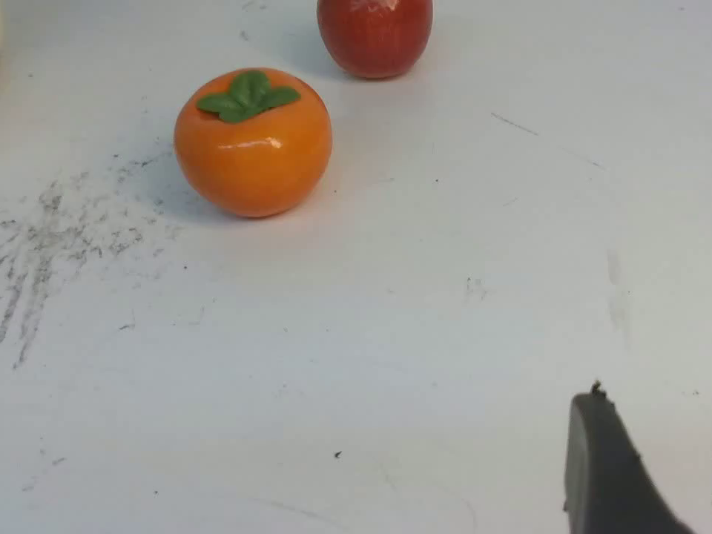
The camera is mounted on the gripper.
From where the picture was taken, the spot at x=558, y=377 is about 27.3 cm away.
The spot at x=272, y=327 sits 31.3 cm from the camera.
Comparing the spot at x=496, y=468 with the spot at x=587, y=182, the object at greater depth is the spot at x=587, y=182.
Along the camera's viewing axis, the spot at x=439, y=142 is 41.6 cm out.
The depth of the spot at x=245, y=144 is 33.8 cm.
